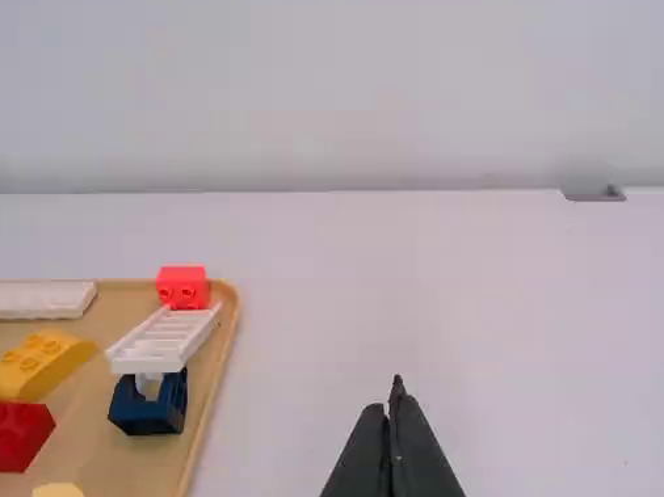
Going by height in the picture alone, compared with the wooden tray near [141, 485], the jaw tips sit higher.
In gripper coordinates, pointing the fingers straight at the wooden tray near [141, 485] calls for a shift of 13.5 centimeters to the left and 16.8 centimeters down.
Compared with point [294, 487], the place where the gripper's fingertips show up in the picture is higher.
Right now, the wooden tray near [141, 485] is 24.6 centimeters from the gripper tips.
